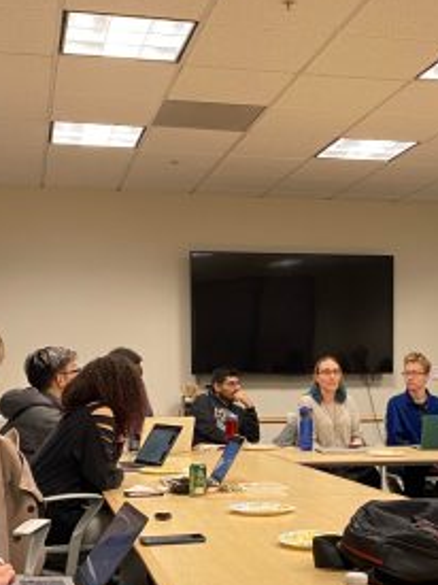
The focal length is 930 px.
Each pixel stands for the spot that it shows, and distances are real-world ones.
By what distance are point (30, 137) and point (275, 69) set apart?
6.57 feet

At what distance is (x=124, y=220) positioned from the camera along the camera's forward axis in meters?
7.95

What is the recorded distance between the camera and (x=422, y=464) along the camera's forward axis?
538cm

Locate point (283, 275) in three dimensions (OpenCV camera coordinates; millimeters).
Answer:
(563, -137, 8100)

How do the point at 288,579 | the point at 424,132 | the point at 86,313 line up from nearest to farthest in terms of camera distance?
the point at 288,579 < the point at 424,132 < the point at 86,313

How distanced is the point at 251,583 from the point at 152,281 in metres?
6.10

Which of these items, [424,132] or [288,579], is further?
[424,132]

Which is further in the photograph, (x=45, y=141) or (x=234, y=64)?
(x=45, y=141)

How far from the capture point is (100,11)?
4153 millimetres

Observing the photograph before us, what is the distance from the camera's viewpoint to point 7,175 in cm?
736

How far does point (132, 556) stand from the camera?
97.3 inches

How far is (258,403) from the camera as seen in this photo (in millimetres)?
8068

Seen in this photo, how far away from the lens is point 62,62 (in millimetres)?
4806

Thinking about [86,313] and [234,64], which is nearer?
[234,64]

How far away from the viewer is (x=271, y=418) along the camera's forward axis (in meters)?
8.01

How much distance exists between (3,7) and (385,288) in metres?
4.96

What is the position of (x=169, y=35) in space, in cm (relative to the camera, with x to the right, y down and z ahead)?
(-23, -119, 455)

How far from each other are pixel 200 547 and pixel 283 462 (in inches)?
92.7

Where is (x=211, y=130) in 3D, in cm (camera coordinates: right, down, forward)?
(-4, -101, 606)

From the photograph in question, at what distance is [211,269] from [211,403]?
1597 millimetres

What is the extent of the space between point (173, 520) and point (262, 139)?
3.84m

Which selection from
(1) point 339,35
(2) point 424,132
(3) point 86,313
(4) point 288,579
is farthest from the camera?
(3) point 86,313

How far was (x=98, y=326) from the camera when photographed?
25.7 ft
